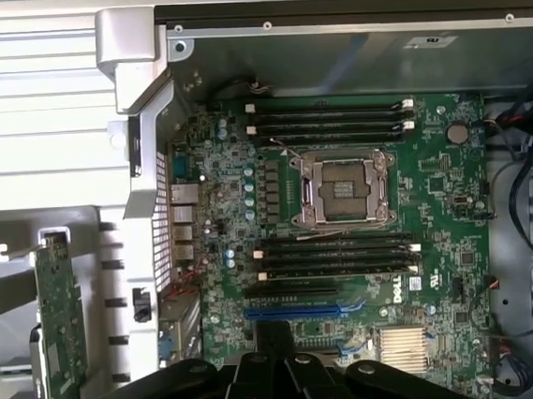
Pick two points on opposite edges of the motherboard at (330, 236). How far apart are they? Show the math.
Physical span ≈ 25.4 cm
Edges: (327, 97), (333, 360)
Span in the image = √((333 - 327)² + (360 - 97)²) = 263 px
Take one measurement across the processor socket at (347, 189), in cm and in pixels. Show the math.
Physical span ≈ 8.1 cm
Edges: (301, 191), (386, 188)
Span in the image = √((386 - 301)² + (191 - 188)²) = 85 px
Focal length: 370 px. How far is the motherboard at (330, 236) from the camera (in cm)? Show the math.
Depth = focal length · physical span / span in the image = 370 · 25.4 / 263 = 35.7 cm
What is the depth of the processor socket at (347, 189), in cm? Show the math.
Depth = focal length · physical span / span in the image = 370 · 8.1 / 85 = 35.3 cm
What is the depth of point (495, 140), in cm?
35.8
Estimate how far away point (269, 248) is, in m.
0.35
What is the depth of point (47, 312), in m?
0.30
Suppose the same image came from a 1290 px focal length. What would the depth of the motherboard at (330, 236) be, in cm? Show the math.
Depth = focal length · physical span / span in the image = 1290 · 25.4 / 263 = 124.6 cm
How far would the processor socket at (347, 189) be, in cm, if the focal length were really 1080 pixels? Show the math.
Depth = focal length · physical span / span in the image = 1080 · 8.1 / 85 = 102.9 cm
